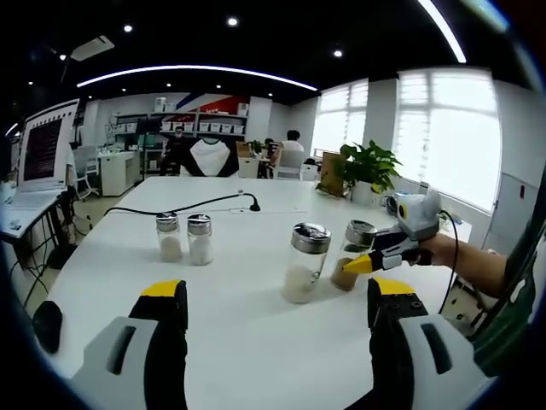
From the lens, the seasoning bottle @ (x=311, y=238) is about 9 inches away.
The seasoning bottle @ (x=311, y=238) has a width of 2 inches.
The distance between the lens and the potted plant @ (x=367, y=171) is 34 inches.
